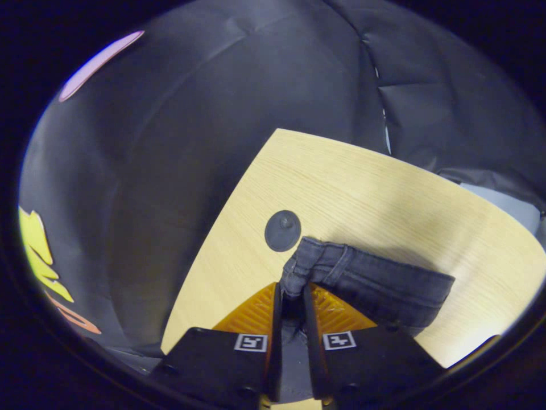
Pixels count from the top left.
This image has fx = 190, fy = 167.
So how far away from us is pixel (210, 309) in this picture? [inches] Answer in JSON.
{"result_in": 11.2}
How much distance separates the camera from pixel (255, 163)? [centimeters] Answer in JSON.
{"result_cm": 31.9}
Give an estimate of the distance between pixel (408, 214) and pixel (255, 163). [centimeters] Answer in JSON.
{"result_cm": 25.8}
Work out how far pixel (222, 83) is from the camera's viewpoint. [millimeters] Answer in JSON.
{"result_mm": 223}
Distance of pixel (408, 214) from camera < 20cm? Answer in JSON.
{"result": true}
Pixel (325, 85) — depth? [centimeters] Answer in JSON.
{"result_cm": 29.1}
